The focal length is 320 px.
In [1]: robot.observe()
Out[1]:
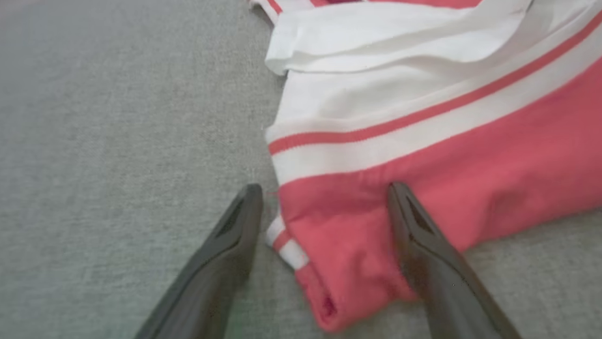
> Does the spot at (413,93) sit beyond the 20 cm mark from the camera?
nope
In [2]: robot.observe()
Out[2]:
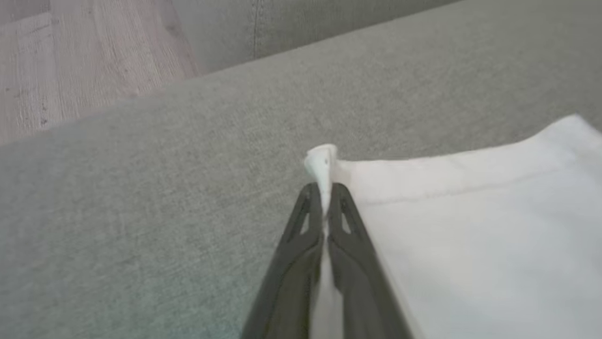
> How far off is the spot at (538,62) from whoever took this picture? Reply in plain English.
I'd estimate 16.0 cm.
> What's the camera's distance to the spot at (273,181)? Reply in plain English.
Somewhere near 13.3 cm.
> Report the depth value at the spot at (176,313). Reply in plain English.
The camera is 10.9 cm from the spot at (176,313).
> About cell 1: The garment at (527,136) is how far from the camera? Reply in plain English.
Roughly 9.7 cm from the viewpoint.
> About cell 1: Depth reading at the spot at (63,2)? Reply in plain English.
Somewhere near 24.0 cm.
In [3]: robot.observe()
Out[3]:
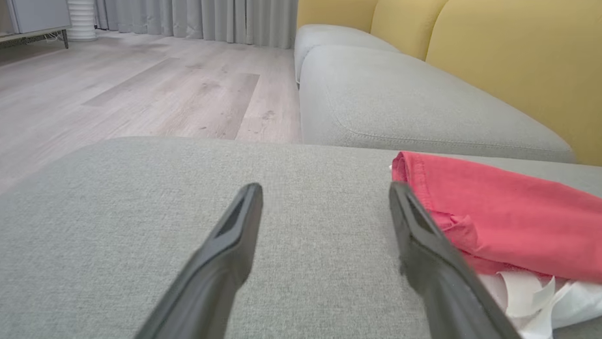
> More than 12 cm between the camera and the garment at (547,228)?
yep
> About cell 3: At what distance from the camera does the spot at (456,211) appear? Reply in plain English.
That's 22.2 cm.
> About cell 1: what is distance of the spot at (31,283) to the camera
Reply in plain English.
The depth is 9.9 cm.
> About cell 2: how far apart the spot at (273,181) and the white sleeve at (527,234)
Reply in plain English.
About 10.0 cm, straight-line.
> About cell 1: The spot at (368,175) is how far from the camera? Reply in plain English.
The spot at (368,175) sits about 9.8 cm away.
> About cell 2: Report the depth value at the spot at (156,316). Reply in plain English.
The camera is 10.9 cm from the spot at (156,316).
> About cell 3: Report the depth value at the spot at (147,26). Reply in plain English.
It's 338.2 cm away.
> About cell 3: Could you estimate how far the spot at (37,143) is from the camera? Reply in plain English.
115.1 cm or so.
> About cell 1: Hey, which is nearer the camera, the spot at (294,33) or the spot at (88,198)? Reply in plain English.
The spot at (88,198).
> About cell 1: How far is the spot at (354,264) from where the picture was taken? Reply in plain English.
Approximately 8.2 cm.
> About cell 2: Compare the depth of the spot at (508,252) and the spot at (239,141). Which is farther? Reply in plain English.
The spot at (239,141) is the more distant one.
